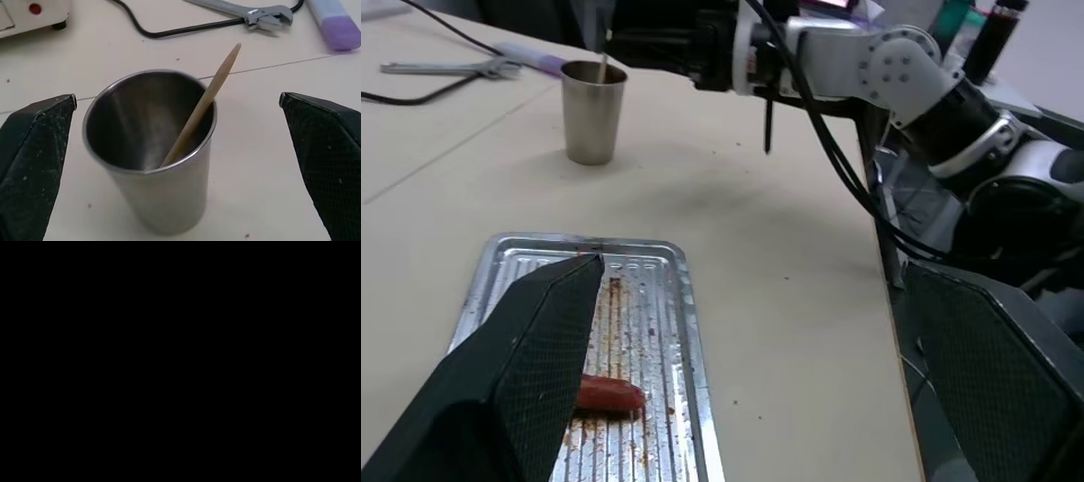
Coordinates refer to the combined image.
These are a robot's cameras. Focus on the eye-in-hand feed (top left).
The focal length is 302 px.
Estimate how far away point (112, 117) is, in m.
0.176
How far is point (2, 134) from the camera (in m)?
0.068
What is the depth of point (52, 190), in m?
0.079
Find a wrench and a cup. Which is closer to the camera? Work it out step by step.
Wrench: pixel (239, 9), depth: about 35.7 cm
Cup: pixel (152, 152), depth: about 19.4 cm
Comparison: 19.4 < 35.7
Answer: cup
